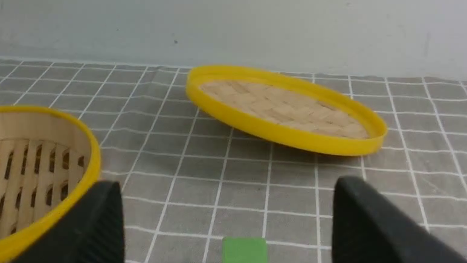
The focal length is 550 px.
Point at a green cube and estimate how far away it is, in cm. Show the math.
Position in the image: (245, 250)
Endpoints: (222, 261), (267, 261)
Apparent size = 267 − 222 = 45 px
Actual size ≈ 3.4 cm
Distance = focal length × actual size / apparent size = 550 × 3.4 / 45 = 41.6 cm
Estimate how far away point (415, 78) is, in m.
0.734
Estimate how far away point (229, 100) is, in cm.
61.6
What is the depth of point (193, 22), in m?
0.761
